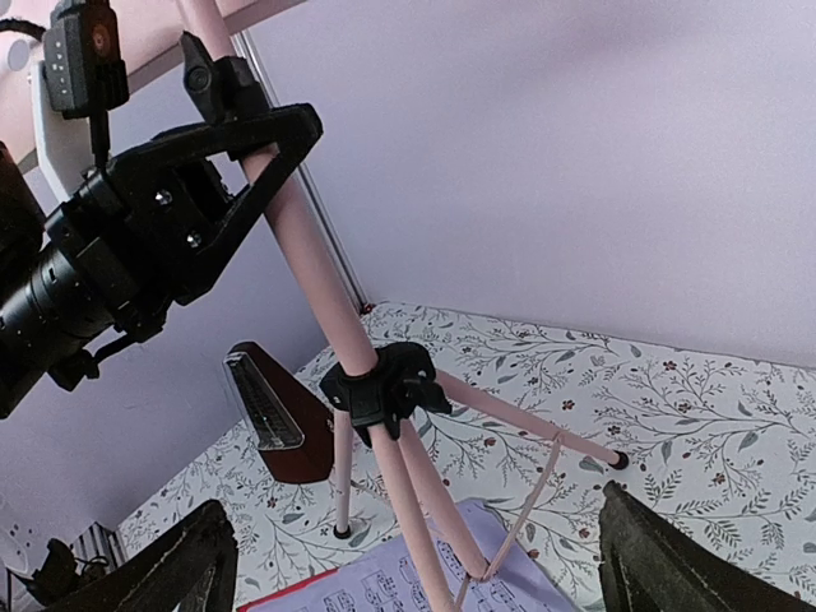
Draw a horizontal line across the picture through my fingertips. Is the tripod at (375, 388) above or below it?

above

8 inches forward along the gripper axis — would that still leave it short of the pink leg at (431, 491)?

no

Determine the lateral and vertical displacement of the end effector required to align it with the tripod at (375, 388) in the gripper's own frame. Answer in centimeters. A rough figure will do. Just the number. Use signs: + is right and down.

(-2, 4)

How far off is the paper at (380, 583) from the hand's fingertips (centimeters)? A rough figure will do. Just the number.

38

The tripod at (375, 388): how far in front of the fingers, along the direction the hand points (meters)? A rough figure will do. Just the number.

0.11

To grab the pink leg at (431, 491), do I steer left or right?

right

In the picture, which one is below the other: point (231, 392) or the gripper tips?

the gripper tips

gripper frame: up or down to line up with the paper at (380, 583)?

down

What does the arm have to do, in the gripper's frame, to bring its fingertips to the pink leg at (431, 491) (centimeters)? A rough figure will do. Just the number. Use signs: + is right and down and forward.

(1, 14, 13)

